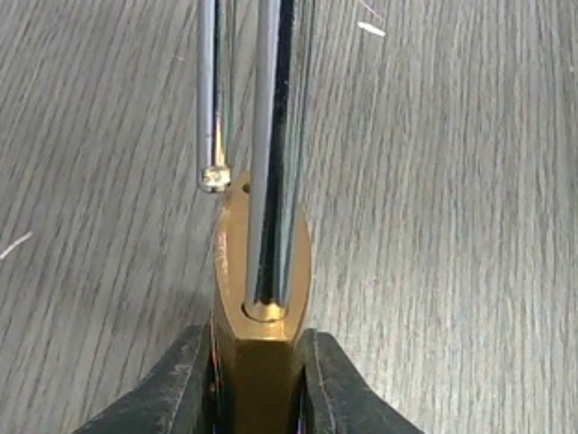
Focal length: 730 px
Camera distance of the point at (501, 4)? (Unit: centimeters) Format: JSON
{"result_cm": 24.3}

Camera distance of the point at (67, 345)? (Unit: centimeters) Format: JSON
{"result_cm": 16.6}

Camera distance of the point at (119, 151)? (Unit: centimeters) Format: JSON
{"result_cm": 19.2}

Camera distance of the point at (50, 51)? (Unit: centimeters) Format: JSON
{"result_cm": 20.4}

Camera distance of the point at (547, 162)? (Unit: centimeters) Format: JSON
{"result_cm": 21.5}

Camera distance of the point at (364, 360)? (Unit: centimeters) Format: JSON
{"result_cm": 17.6}

